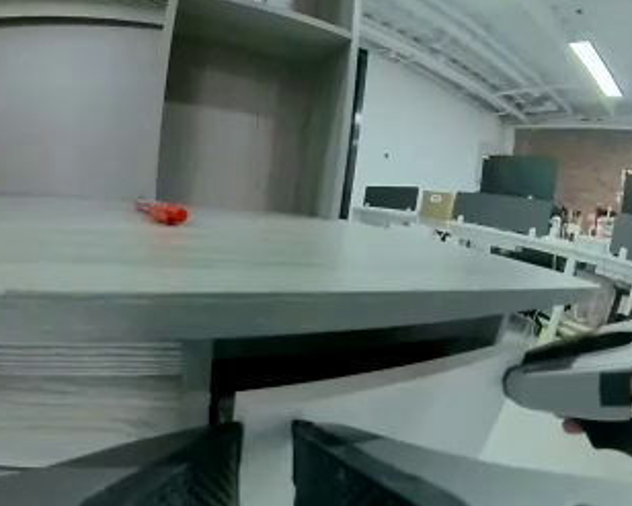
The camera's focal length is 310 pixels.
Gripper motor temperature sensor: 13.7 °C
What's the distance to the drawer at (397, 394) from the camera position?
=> 0.128 metres
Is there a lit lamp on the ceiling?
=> Yes, a bright rectangular lamp is lit on the ceiling.
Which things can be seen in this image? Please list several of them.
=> Desks, shelving, gripper jaws, a small red object, a ceiling light
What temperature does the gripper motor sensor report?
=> 13.7 °C
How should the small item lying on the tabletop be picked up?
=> Grasp gently across its narrow width
